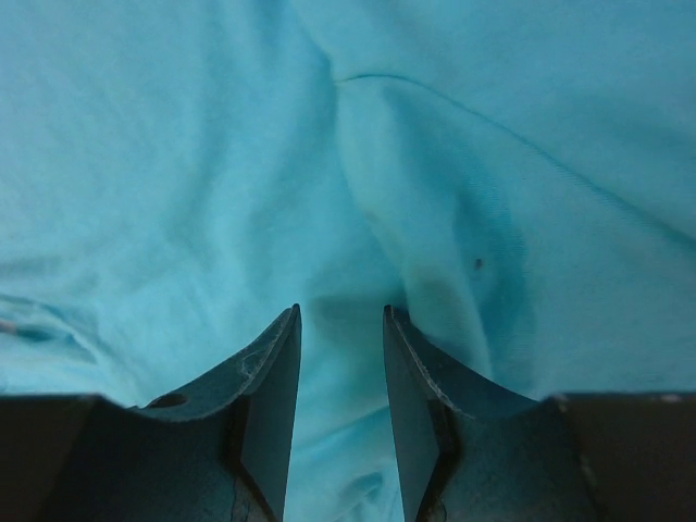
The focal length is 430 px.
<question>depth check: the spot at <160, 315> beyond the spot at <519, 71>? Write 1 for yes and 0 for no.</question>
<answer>1</answer>
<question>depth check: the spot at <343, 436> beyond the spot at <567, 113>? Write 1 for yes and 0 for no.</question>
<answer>1</answer>
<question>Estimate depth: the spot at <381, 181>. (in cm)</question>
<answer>11.9cm</answer>
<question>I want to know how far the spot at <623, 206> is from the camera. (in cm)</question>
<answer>10.8cm</answer>
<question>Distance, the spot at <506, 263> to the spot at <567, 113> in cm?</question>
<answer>4.3cm</answer>
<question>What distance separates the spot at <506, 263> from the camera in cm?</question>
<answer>12.4cm</answer>
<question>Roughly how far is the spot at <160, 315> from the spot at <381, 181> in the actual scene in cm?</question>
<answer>12.2cm</answer>
